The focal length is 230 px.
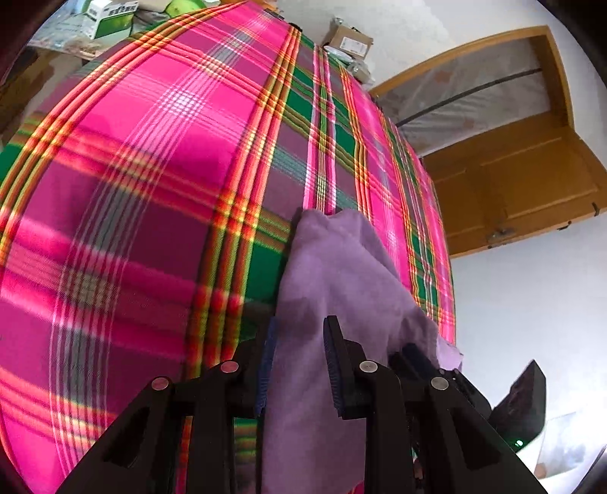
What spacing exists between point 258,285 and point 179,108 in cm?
13.8

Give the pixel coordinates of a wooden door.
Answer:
(531, 182)

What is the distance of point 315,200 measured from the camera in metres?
0.198

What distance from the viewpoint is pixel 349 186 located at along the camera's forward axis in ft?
0.810

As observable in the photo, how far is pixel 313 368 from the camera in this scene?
0.128 metres

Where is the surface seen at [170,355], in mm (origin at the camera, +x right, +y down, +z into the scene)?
(-65, 46, 96)

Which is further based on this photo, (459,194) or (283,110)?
(459,194)

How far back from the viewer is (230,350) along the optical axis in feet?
0.391

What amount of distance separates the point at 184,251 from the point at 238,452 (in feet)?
0.401

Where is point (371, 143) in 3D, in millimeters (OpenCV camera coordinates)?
(111, -188, 332)

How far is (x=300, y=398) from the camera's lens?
0.387 ft

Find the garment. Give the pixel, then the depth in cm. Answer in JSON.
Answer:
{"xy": [334, 274], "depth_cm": 15.6}

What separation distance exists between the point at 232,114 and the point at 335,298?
16.2 cm

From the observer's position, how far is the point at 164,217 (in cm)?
10.9

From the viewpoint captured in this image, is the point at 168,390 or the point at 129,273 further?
the point at 129,273

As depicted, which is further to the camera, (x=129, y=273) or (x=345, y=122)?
(x=345, y=122)

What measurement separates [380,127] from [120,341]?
1.703 ft

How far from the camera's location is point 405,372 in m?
0.182

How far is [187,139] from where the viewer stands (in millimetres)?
125
